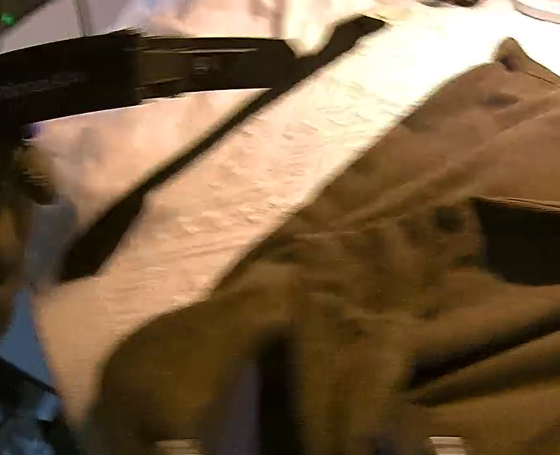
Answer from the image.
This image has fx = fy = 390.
Which one is less deep in the scene, pixel column 262, row 191 or pixel column 163, row 13?
=> pixel column 262, row 191
Which one is less deep in the scene, pixel column 154, row 390 or pixel column 419, row 237?
=> pixel column 154, row 390
Which one is less deep in the scene, pixel column 425, row 253 or pixel column 450, row 331?
=> pixel column 450, row 331
How far away from the viewer does pixel column 454, row 173 sit?
=> 164 mm
Pixel column 262, row 191 to pixel column 450, row 331, how far?
=> 124 mm
Measure how far pixel column 425, row 253 and pixel column 419, row 237 are from each other.
=> 7 mm
